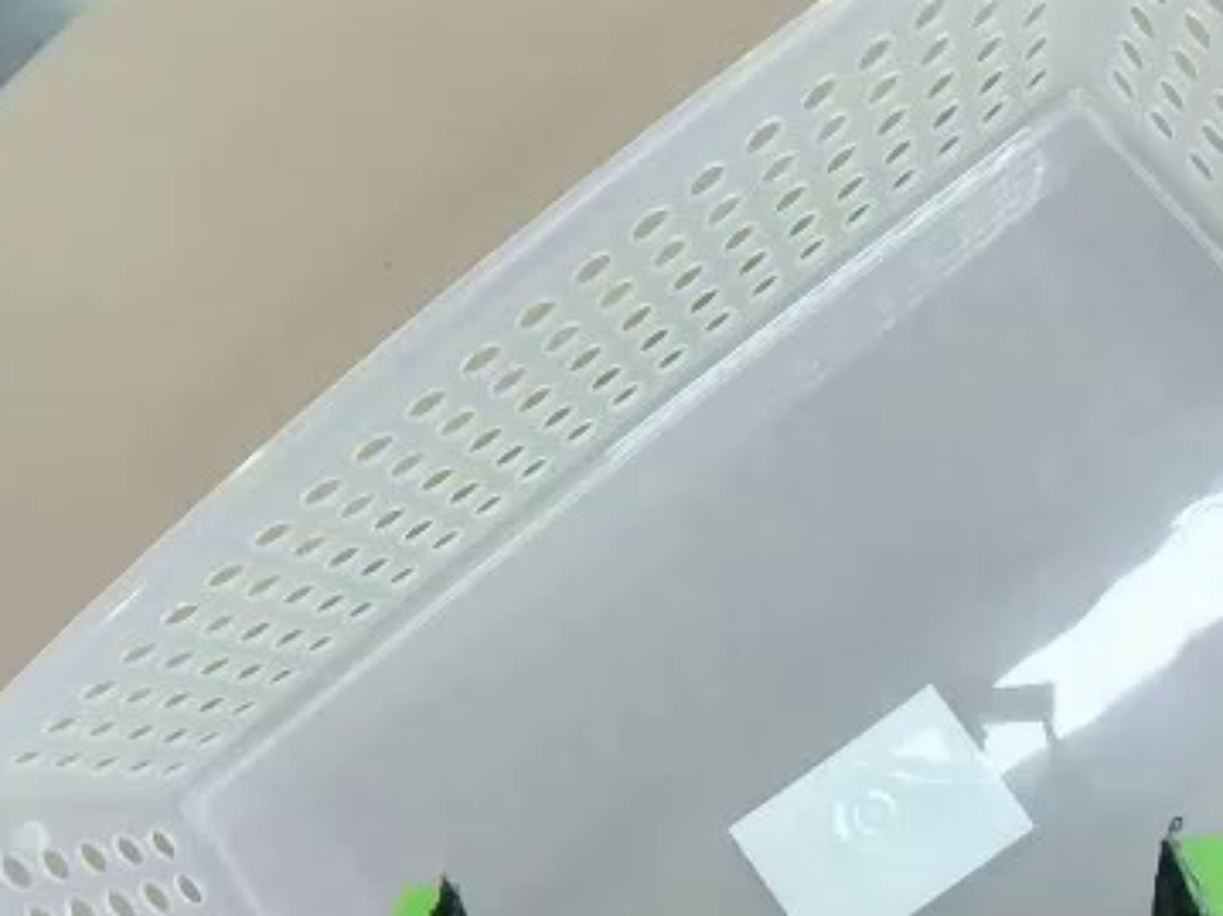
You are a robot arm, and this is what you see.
How much jaw opening does the white sticker require? -> About 3.5 cm
depth from camera for the white sticker -> About 23.8 cm
